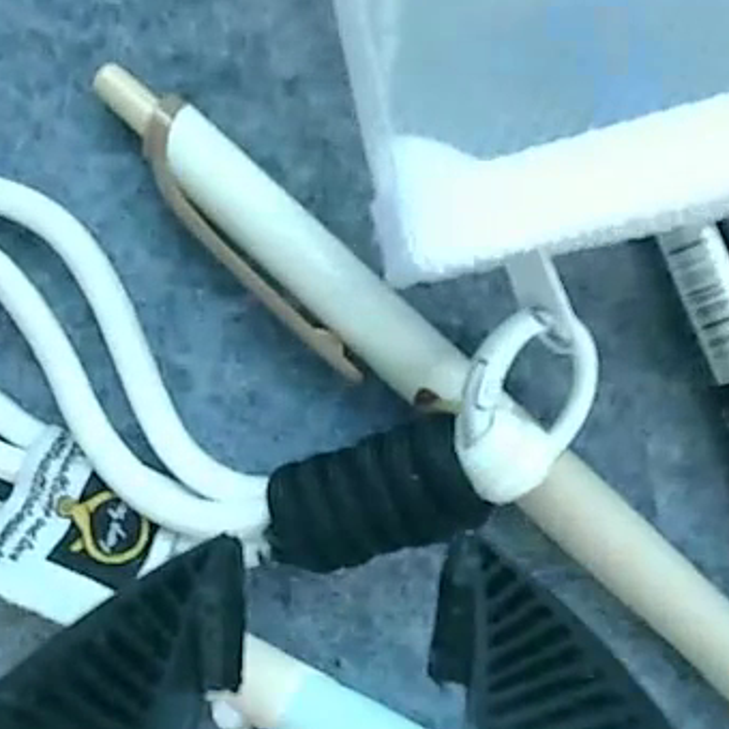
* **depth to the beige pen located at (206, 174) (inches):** 5.8
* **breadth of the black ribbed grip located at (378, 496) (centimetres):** 1.7
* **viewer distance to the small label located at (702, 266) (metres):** 0.130
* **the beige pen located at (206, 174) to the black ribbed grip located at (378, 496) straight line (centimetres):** 5.5
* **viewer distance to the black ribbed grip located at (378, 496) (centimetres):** 14.3
